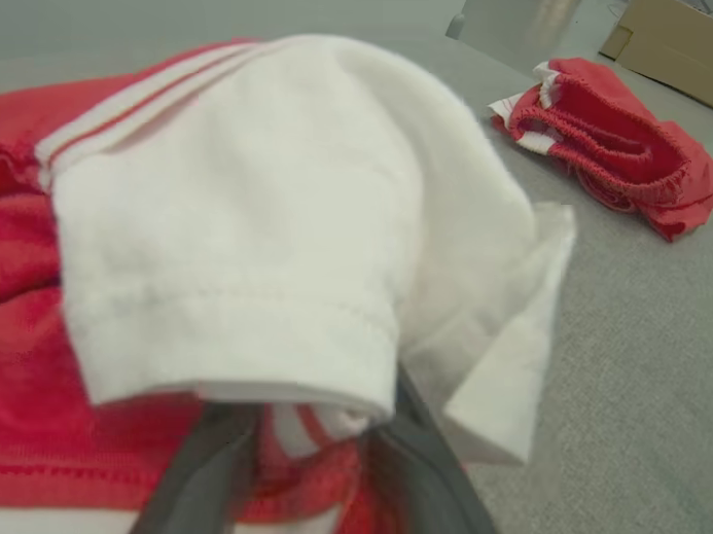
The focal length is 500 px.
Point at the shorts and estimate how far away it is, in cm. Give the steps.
Pixel: (615, 138)
Edge pixels: (534, 86), (712, 209)
Size in the image = sqrt((712 - 534)**2 + (209 - 86)**2) = 216 px
Real size ~ 15.0 cm
Depth = focal length * real size / size in the image = 500 * 15.0 / 216 = 34.7 cm
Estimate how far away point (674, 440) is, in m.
0.219
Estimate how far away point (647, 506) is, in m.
0.190
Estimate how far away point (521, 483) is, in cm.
17.5
